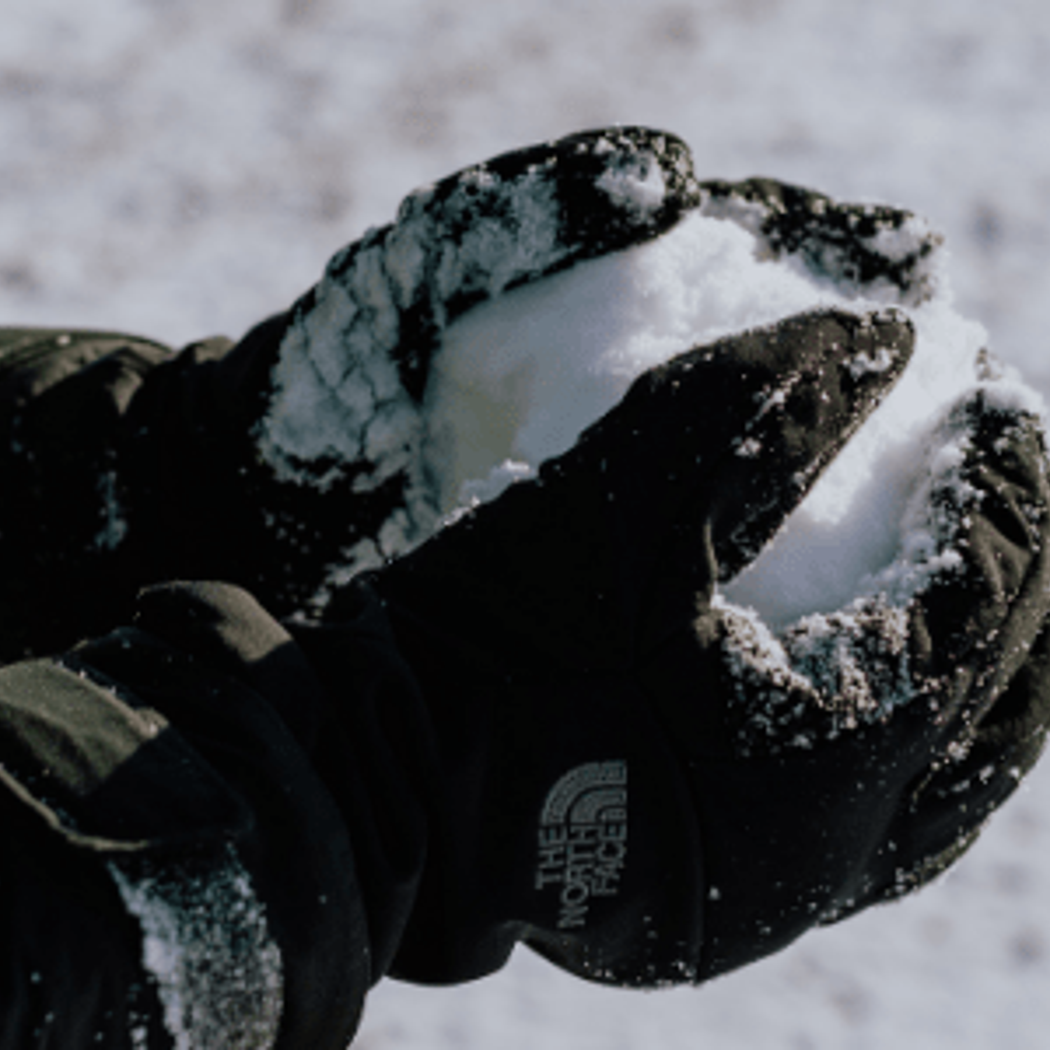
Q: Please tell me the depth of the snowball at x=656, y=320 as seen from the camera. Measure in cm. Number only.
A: 47.4
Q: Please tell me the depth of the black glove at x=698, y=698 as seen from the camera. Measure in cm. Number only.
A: 41.3
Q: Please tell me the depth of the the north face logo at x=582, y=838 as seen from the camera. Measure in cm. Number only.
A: 42.1
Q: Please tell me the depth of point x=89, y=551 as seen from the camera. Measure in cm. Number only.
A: 56.0
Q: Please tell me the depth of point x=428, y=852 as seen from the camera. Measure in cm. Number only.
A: 41.1
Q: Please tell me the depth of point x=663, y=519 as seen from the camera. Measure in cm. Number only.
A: 41.9
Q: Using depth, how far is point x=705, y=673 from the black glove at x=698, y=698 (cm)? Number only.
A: 0.6
